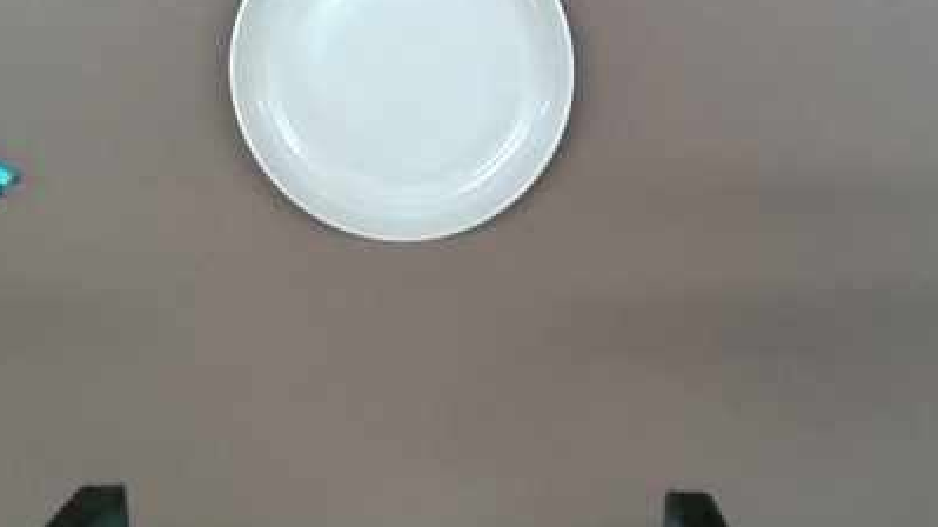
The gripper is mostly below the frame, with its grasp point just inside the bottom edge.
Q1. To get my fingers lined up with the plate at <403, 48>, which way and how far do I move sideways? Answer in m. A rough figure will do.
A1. Left: 0.02 metres.

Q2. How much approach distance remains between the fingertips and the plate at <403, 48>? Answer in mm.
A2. About 391 millimetres.

